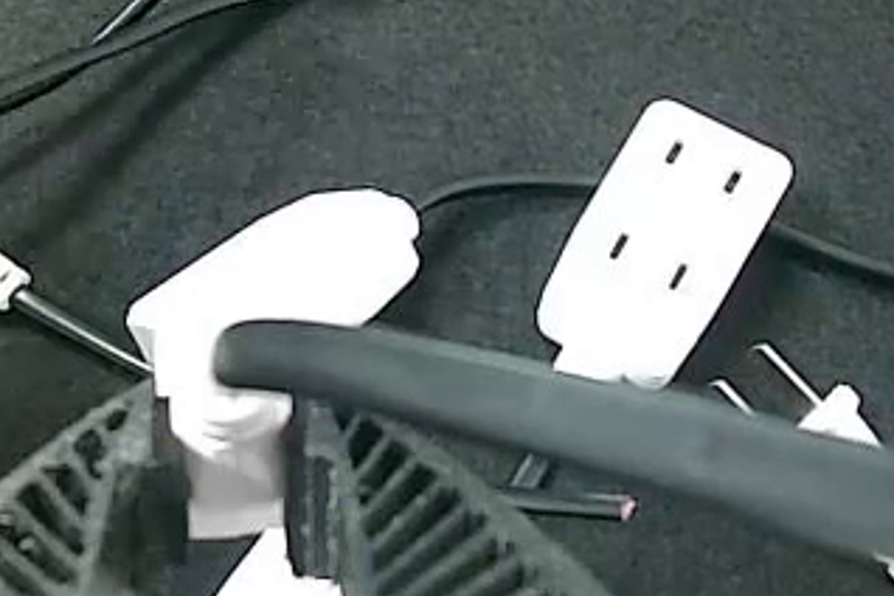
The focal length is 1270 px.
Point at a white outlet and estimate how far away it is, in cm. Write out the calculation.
Pixel: (684, 203)
Endpoints: (585, 210), (726, 292)
Span in the image = √((726 - 585)² + (292 - 210)²) = 163 px
Actual span ≈ 2.9 cm
Distance = focal length · actual span / span in the image = 1270 · 2.9 / 163 = 22.6 cm
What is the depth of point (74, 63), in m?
0.281
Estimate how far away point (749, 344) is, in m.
0.244
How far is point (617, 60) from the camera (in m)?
0.278
